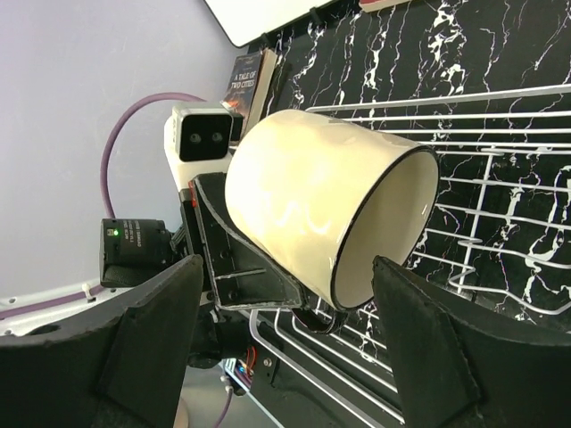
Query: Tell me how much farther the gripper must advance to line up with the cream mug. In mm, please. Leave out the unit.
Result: 20
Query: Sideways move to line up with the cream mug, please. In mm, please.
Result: right 19
